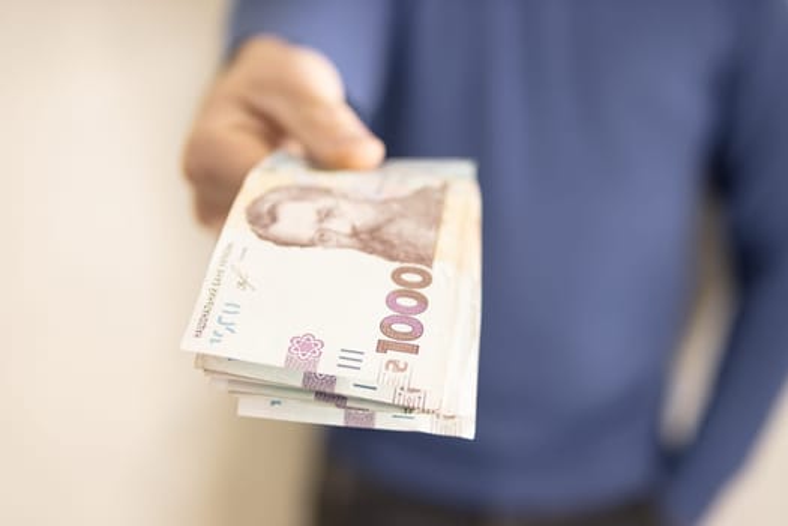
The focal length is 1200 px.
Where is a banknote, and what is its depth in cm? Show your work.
Location: (347, 293)
Edges: (194, 311), (479, 278)
Size in pixels = √((479 - 194)² + (311 - 278)²) = 287 px
True size ≈ 7.6 cm
Distance = focal length × true size / size in pixels = 1200 × 7.6 / 287 = 31.8 cm
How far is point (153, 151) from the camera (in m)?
0.43
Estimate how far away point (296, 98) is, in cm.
39.0
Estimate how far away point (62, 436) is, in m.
0.40
